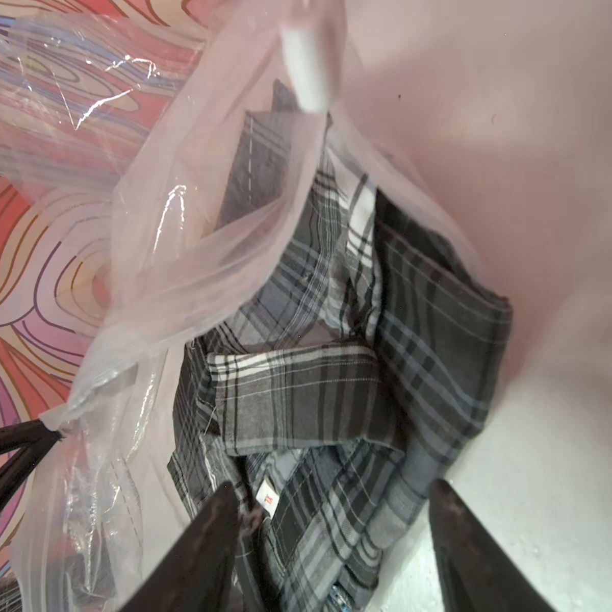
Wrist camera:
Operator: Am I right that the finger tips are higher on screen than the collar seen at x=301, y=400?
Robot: no
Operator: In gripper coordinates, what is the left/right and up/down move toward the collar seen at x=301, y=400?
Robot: 17 mm left, 23 mm down
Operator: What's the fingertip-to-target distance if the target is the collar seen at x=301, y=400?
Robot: 71 mm
